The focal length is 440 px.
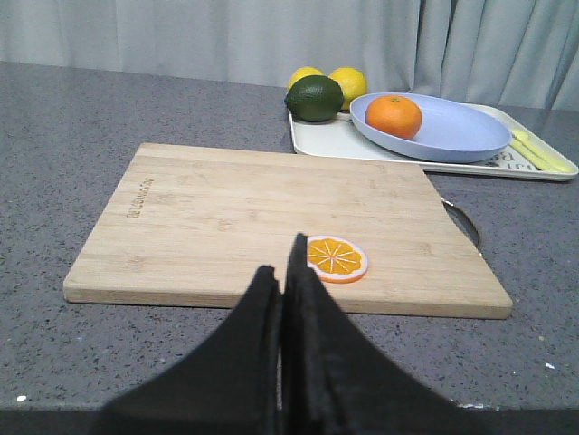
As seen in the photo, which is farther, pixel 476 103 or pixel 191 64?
pixel 476 103

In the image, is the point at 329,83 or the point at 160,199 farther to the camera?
the point at 329,83

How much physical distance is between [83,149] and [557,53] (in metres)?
0.818

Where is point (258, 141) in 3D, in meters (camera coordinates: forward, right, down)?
(0.594, -0.043, -0.074)

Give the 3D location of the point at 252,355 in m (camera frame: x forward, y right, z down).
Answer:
(0.075, -0.006, 0.027)

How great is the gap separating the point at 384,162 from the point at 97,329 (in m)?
0.364

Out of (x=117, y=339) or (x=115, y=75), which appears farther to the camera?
(x=115, y=75)

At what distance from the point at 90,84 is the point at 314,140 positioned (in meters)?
0.382

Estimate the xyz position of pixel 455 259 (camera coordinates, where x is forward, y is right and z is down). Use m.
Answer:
(0.380, 0.141, 0.053)

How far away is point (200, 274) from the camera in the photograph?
0.331 m

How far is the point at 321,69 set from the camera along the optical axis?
0.810 meters

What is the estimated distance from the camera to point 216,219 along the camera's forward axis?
394 millimetres

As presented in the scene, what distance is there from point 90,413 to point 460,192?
435 millimetres

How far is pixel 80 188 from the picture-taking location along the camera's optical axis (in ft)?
1.468

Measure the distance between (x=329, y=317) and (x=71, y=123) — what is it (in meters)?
0.582

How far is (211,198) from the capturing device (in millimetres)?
423

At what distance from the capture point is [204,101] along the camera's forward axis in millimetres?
709

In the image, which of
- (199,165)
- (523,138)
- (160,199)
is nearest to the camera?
(160,199)

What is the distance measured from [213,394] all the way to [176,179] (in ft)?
1.314

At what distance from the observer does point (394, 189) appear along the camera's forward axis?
0.478m

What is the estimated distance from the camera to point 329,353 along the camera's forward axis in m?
0.077

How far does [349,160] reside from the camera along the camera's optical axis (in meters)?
0.529

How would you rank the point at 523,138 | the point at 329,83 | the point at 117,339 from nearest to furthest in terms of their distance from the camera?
the point at 117,339 → the point at 329,83 → the point at 523,138
